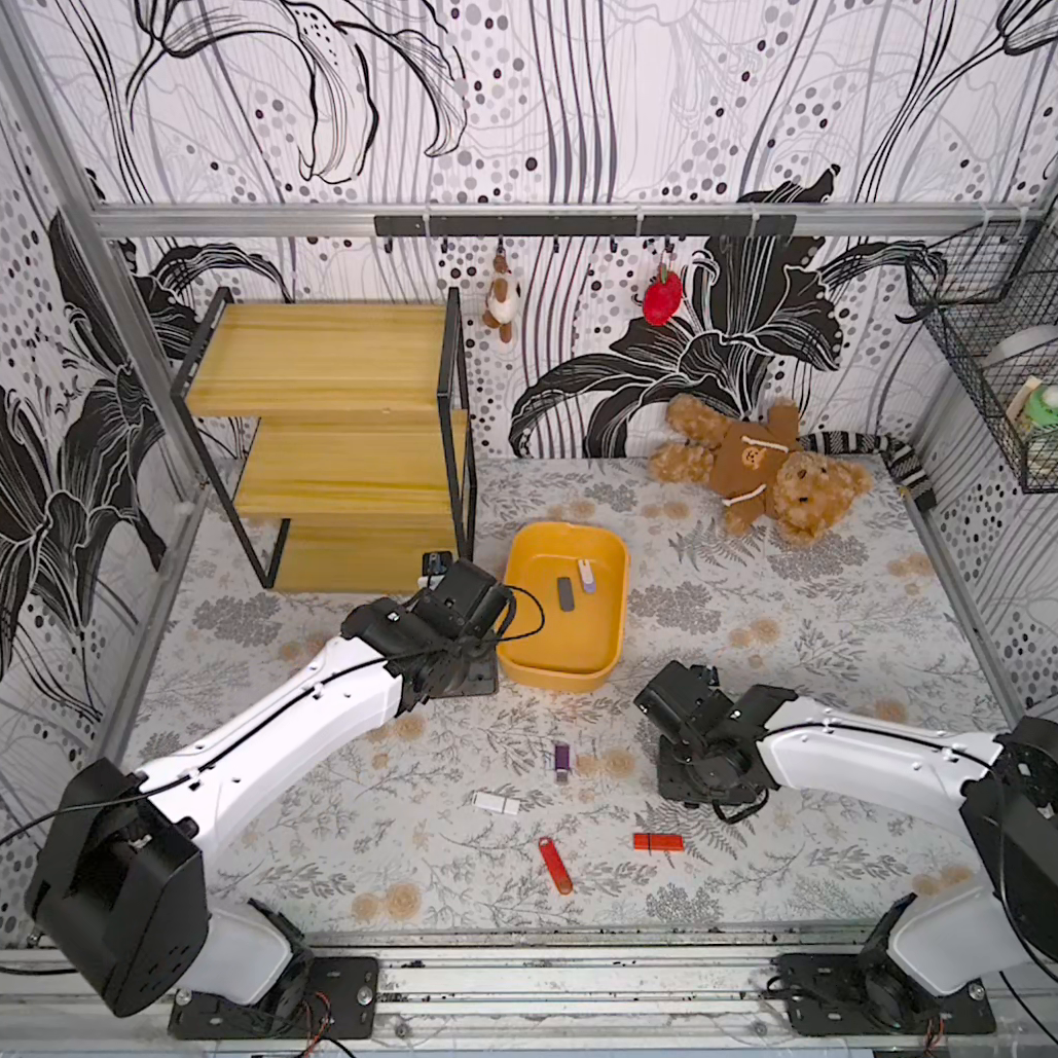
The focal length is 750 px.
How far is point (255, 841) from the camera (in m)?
0.860
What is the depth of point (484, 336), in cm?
109.9
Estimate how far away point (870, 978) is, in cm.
66.5
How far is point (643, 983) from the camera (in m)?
0.763
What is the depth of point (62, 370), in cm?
90.9
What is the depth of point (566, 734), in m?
0.934
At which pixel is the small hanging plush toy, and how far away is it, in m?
(502, 298), 0.947 m
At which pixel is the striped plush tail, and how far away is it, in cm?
(905, 464), 123.5 cm
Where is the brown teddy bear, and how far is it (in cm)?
(759, 468), 111.7 cm
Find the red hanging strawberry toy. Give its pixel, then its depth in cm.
(661, 298), 96.1 cm
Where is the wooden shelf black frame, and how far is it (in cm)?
(363, 423), 106.1 cm
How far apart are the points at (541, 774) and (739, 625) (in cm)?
35.0
